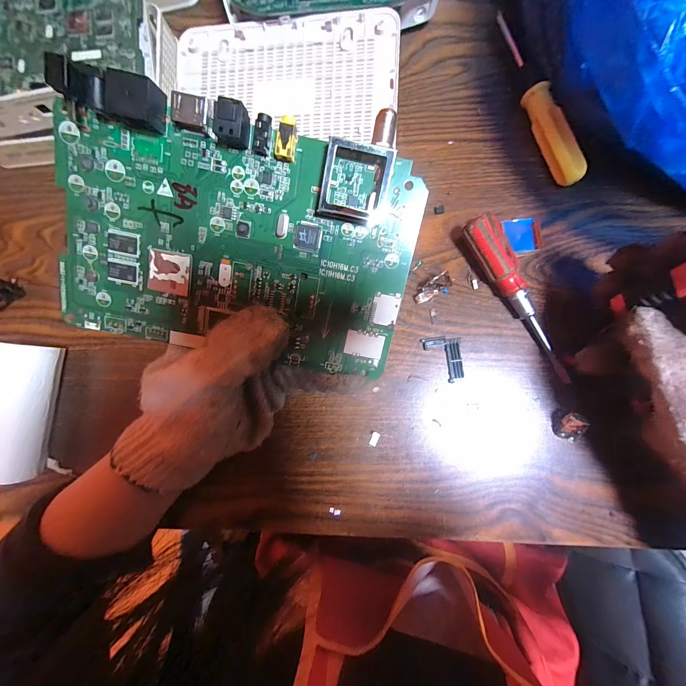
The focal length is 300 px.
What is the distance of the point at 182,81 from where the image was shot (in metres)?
0.238

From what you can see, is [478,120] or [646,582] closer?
[478,120]

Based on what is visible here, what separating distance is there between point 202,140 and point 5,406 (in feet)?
0.843

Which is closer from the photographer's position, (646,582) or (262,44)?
(262,44)

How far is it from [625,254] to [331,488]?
0.265 metres

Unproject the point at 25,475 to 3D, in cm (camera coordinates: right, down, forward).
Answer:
(-25.0, 10.4, 23.2)

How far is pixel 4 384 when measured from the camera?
226 millimetres

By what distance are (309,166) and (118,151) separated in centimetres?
8.3

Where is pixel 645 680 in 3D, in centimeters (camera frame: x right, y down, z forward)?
(37.0, 41.3, 36.1)

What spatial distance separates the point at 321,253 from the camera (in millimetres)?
141

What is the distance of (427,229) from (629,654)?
590mm

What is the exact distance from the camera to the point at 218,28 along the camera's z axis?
0.768 feet

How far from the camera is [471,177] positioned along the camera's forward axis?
0.816ft

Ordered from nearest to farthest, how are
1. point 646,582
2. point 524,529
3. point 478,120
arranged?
1. point 524,529
2. point 478,120
3. point 646,582

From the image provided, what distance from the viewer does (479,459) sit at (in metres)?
0.228

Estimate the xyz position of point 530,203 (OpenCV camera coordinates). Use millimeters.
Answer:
(155, -115, 243)

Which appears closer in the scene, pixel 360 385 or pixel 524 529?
pixel 360 385

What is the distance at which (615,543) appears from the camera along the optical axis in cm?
21.5

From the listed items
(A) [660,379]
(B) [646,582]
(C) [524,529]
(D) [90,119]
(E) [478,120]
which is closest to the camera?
(D) [90,119]

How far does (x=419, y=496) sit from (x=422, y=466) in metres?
0.023

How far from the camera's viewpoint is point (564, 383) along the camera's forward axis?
8.99 inches

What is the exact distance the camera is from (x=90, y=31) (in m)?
0.240

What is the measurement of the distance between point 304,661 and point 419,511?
4.48 inches
